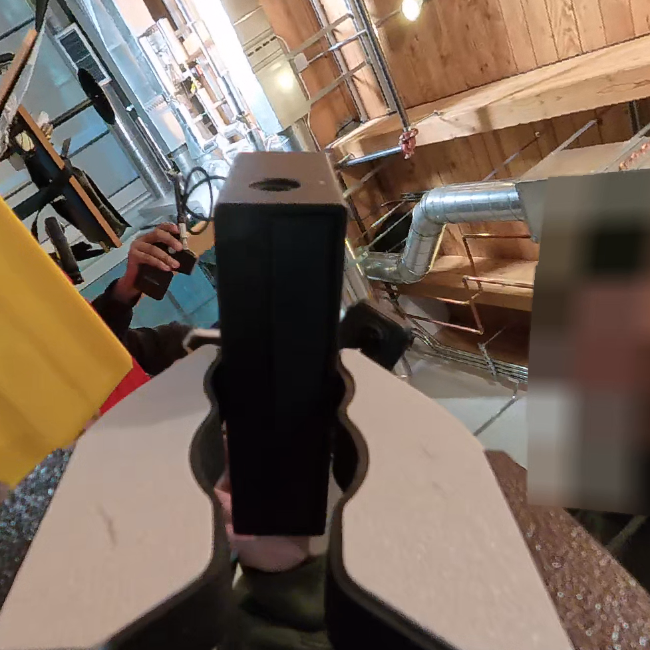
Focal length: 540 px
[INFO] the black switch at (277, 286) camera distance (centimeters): 10.3
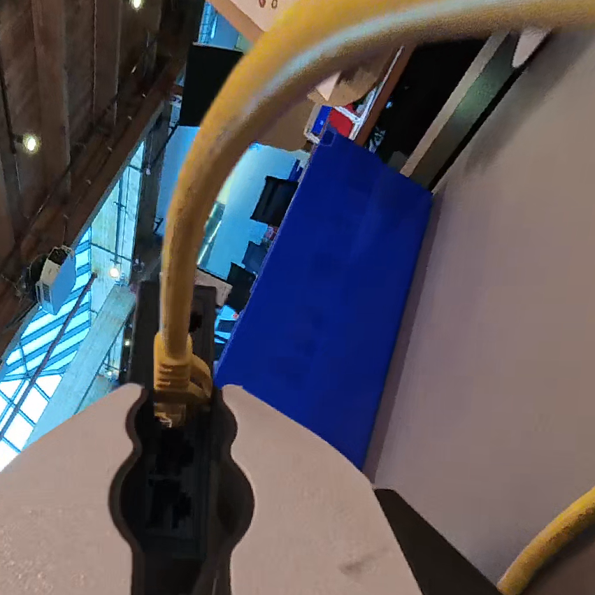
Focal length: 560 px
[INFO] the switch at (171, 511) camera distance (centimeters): 13.2
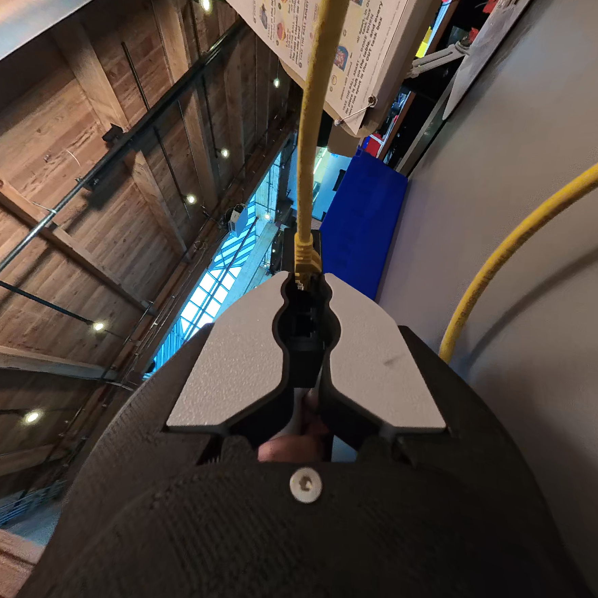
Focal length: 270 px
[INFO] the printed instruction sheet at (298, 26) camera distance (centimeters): 37.7
